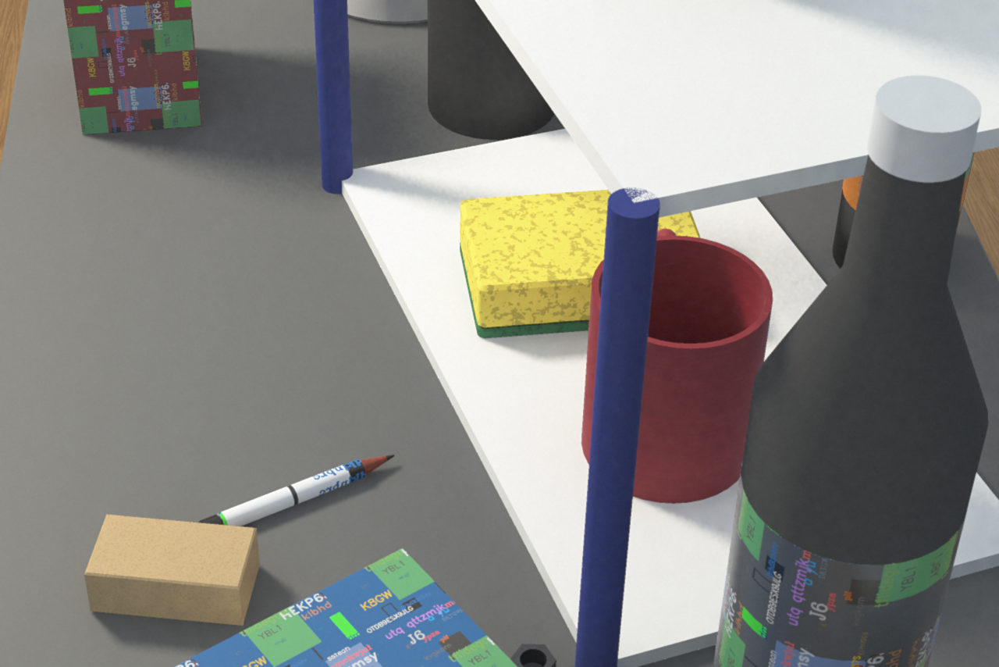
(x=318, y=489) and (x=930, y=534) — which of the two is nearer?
(x=930, y=534)

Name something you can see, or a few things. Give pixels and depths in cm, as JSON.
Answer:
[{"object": "pen", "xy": [296, 493], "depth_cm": 83.3}, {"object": "bottle", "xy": [865, 421], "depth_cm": 58.4}]

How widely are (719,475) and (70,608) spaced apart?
282mm

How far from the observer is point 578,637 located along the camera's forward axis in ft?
2.45

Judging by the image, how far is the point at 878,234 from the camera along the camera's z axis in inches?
22.08

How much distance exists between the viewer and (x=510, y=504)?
832 mm

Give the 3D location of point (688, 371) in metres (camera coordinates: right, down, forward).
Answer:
(0.078, 0.016, 0.783)

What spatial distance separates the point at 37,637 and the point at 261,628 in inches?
3.99

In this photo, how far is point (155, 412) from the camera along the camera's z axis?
88.2cm

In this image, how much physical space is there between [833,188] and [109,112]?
39.9cm

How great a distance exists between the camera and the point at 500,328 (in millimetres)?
913

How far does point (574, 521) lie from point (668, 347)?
9.6cm

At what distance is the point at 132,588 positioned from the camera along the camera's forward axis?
77.5 centimetres

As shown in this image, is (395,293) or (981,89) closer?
(981,89)

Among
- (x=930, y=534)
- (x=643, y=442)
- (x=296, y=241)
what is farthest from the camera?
(x=296, y=241)

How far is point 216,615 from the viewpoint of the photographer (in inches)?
30.72

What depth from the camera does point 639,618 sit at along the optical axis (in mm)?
781

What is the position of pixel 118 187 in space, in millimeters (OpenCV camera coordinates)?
(-204, -78, 1018)
